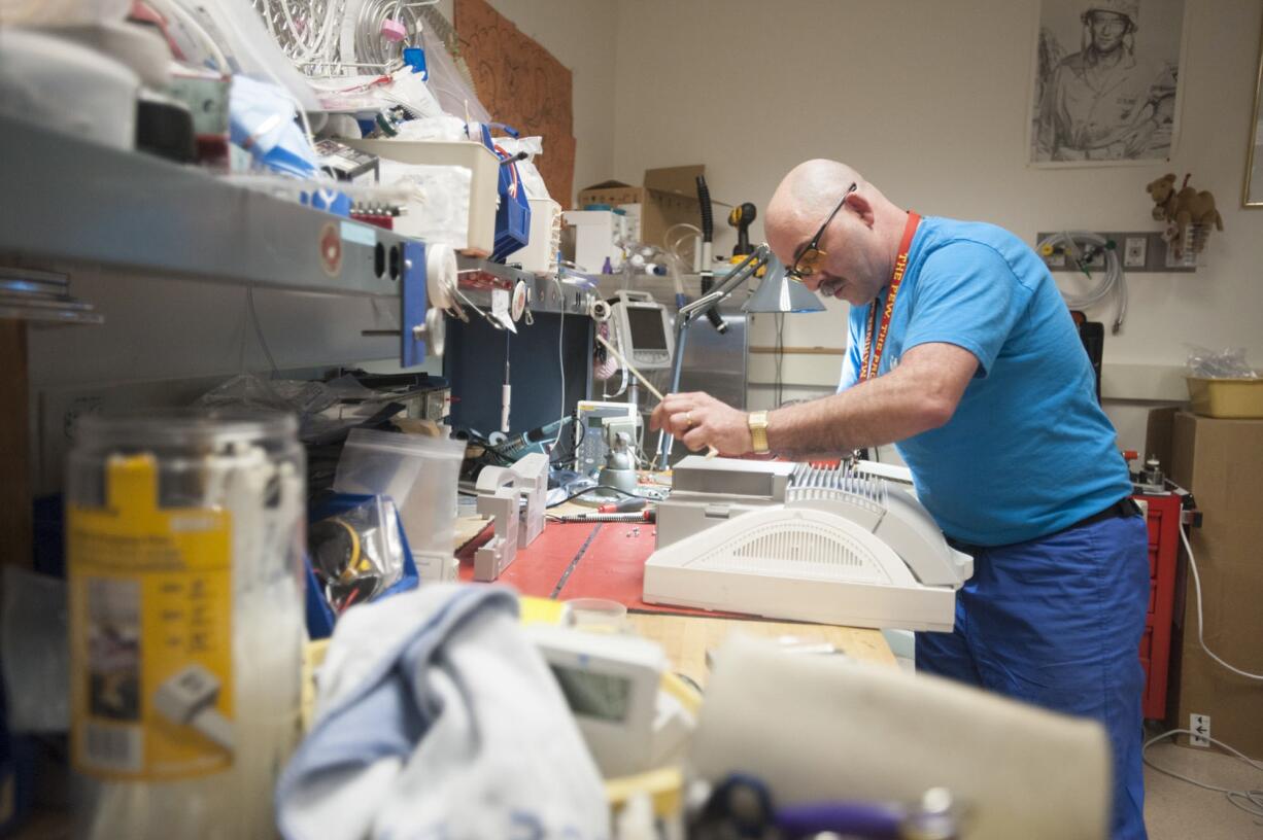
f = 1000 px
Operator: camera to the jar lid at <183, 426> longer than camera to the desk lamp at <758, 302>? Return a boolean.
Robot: False
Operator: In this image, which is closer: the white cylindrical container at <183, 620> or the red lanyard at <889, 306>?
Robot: The white cylindrical container.
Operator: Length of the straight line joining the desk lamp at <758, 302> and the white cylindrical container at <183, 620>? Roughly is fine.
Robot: About 1.36 m.
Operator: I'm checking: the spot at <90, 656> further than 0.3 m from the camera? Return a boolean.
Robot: True
